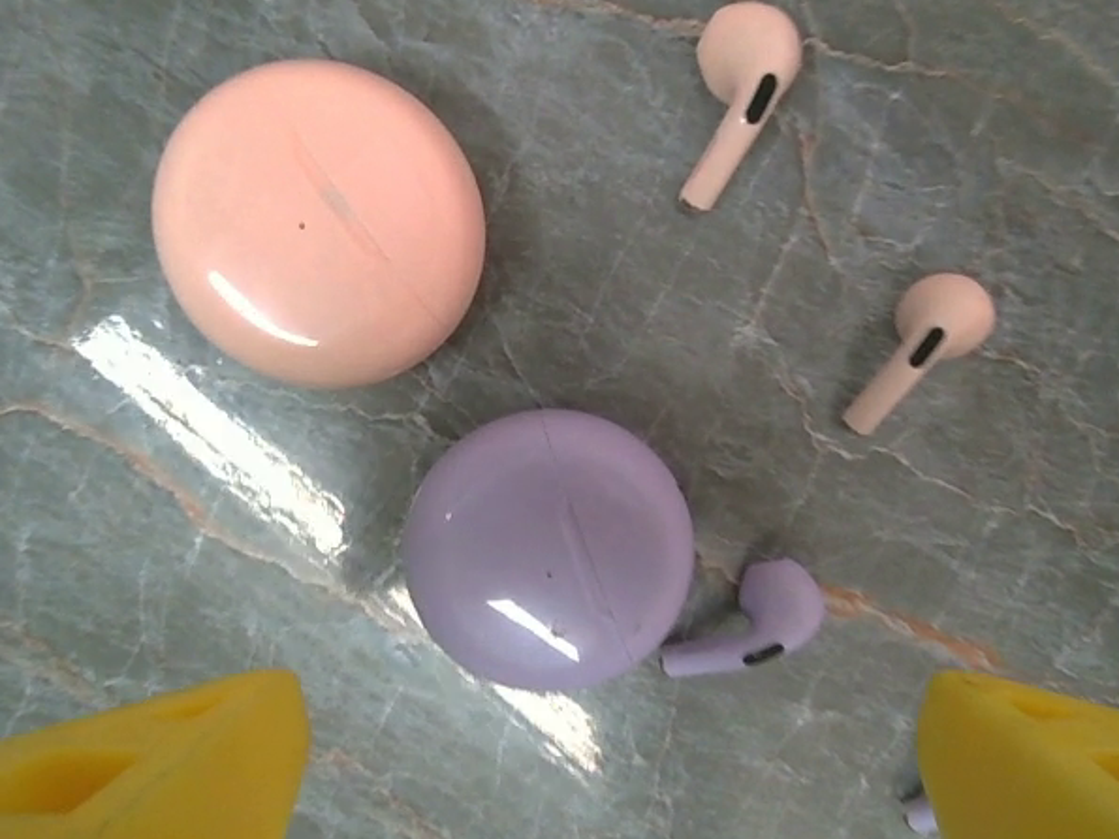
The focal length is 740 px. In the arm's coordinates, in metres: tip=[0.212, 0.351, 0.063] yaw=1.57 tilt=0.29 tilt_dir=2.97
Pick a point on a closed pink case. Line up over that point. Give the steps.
Closed pink case: at (316, 221)
Where the gripper would land: (603, 611)
Error right in the image ≈ -0.042 m
Error up in the image ≈ 0.062 m
Image right, in the arm's axes = (cos(yaw), sin(yaw)) = (cos(1.57), sin(1.57)) = (0.001, 1.000)
Image up, in the arm's axes = (-sin(yaw), cos(yaw)) = (-1.000, 0.001)
Move = error right · image right + error up · image up = -0.042 · (0.001, 1.000) + 0.062 · (-1.000, 0.001) = (-0.062, -0.042) m
Target = tip + move = (0.212, 0.351) + (-0.062, -0.042) = (0.150, 0.309) m
Distance to move = √((-0.062)² + (-0.042)²) = 0.075 m
Lined up to begin with (within 0.02 m)? 0.075 ≥ 0.02, so no
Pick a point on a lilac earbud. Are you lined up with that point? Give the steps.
Lilac earbud: at (783, 604)
Where the gripper would land: (603, 611)
Error right in the image ≈ 0.033 m
Error up in the image ≈ -0.004 m
Image right, in the arm's axes = (cos(yaw), sin(yaw)) = (cos(1.57), sin(1.57)) = (0.001, 1.000)
Image up, in the arm's axes = (-sin(yaw), cos(yaw)) = (-1.000, 0.001)
Move = error right · image right + error up · image up = 0.033 · (0.001, 1.000) + (-0.004) · (-1.000, 0.001) = (0.004, 0.033) m
Target = tip + move = (0.212, 0.351) + (0.004, 0.033) = (0.216, 0.384) m
Distance to move = √(0.004² + 0.033²) = 0.033 m
Lined up (within 0.02 m)? 0.033 ≥ 0.02, so no
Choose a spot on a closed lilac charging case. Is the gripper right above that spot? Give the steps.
Closed lilac charging case: at (548, 546)
Where the gripper would land: (603, 611)
Error right in the image ≈ -0.009 m
Error up in the image ≈ 0.011 m
Image right, in the arm's axes = (cos(yaw), sin(yaw)) = (cos(1.57), sin(1.57)) = (0.001, 1.000)
Image up, in the arm's axes = (-sin(yaw), cos(yaw)) = (-1.000, 0.001)
Move = error right · image right + error up · image up = -0.009 · (0.001, 1.000) + 0.011 · (-1.000, 0.001) = (-0.011, -0.009) m
Target = tip + move = (0.212, 0.351) + (-0.011, -0.009) = (0.201, 0.342) m
Distance to move = √((-0.011)² + (-0.009)²) = 0.014 m
Lined up (within 0.02 m)? 0.014 < 0.02, so yes
